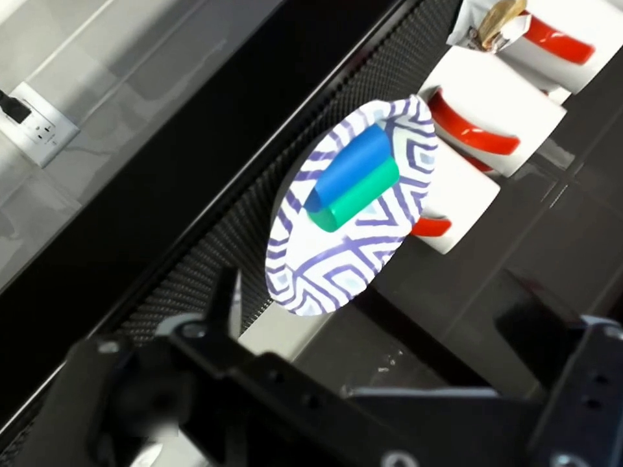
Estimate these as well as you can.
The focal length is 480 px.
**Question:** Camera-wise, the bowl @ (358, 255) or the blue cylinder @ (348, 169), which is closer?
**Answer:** The nearer one is the blue cylinder.

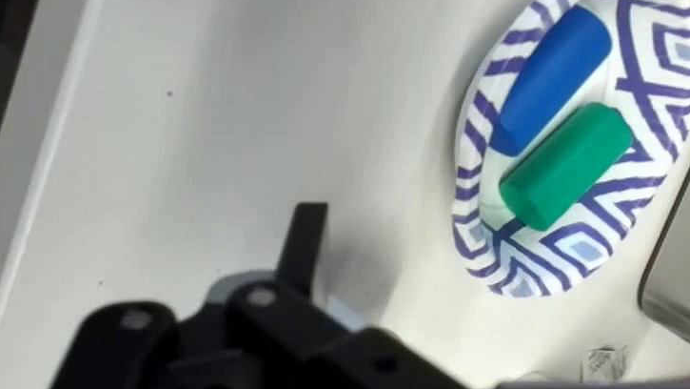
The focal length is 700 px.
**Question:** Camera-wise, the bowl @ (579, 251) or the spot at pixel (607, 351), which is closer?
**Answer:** The nearer one is the bowl @ (579, 251).

